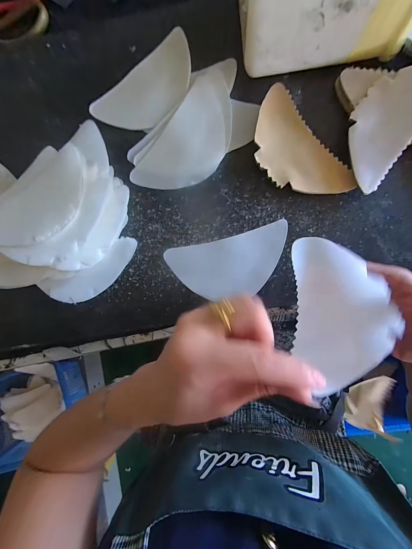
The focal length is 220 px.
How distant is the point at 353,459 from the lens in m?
0.216

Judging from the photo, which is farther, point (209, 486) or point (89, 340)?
point (89, 340)

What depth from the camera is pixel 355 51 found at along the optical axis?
0.864 ft

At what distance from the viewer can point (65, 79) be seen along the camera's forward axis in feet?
1.075

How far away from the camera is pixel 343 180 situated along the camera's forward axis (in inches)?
10.28

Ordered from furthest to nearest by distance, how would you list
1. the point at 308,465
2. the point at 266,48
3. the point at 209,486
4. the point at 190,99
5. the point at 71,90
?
1. the point at 71,90
2. the point at 190,99
3. the point at 266,48
4. the point at 308,465
5. the point at 209,486

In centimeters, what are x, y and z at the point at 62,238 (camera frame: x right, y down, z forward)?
(-15.2, -3.6, 25.3)

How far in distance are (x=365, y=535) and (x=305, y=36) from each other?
43.9 cm

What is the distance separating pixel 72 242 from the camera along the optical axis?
252 millimetres

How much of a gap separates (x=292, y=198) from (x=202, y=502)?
11.98 inches

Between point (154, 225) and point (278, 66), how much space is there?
22.9cm

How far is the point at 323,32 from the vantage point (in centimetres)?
24.0

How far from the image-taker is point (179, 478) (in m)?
0.179

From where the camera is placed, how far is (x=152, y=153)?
0.294 m

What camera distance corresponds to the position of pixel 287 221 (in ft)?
0.878

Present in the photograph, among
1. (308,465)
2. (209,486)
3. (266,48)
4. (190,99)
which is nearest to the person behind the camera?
(209,486)

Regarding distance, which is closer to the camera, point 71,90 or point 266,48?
point 266,48

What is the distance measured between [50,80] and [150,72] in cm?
13.6

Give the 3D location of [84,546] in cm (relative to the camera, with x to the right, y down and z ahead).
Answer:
(-9.8, 22.2, 16.9)

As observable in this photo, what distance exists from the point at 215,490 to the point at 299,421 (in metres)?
0.194

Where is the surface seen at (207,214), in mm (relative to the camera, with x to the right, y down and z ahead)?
(4, -71, 281)

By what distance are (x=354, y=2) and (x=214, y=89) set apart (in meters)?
0.145

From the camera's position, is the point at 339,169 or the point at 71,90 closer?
the point at 339,169
